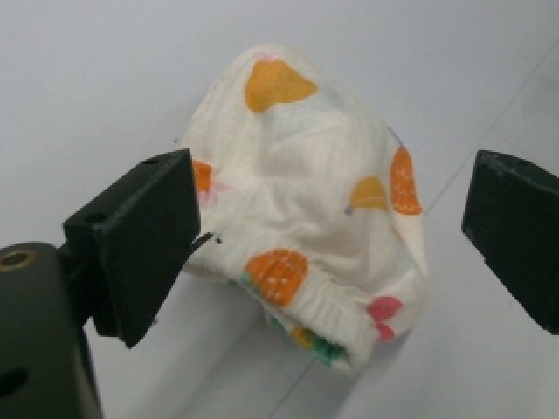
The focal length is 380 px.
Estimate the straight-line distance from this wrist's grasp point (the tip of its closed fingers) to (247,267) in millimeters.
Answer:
31

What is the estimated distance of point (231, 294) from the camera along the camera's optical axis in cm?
16.3

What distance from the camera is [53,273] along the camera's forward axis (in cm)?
6.8

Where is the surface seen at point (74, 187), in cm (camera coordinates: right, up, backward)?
(-9.3, 1.0, -17.8)

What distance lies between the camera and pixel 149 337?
151mm

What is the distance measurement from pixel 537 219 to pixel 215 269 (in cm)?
8.7

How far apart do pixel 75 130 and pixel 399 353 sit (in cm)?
18.5

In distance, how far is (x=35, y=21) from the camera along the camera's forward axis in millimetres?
224

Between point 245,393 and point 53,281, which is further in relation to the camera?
point 245,393

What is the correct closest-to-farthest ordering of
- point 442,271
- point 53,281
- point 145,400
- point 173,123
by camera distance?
point 53,281
point 145,400
point 442,271
point 173,123

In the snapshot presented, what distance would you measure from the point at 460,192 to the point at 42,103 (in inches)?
8.78

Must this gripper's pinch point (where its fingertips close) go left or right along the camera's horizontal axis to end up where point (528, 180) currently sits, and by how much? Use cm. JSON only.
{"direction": "right", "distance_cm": 4.0}

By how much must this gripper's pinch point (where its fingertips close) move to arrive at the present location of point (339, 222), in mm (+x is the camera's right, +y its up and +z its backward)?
(2, -2, -7)

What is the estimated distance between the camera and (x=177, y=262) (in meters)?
0.099

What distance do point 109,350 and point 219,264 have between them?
2.62 inches

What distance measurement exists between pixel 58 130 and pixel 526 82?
29.6 cm

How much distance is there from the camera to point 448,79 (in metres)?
0.247

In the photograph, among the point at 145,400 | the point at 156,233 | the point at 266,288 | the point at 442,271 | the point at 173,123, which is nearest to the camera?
the point at 156,233

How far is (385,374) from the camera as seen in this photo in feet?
0.505

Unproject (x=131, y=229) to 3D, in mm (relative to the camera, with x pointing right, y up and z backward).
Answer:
(-30, -4, -79)

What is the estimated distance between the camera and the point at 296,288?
0.367 feet

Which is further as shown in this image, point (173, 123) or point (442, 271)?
point (173, 123)

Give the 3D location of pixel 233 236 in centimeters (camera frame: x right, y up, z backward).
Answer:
(-1.4, -0.8, -12.0)

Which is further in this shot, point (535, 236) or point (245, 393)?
point (245, 393)

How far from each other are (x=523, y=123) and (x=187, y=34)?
22.1 cm

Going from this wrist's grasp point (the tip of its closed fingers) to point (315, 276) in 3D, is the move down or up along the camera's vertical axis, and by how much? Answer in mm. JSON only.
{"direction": "down", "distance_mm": 19}

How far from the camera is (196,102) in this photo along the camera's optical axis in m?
0.210
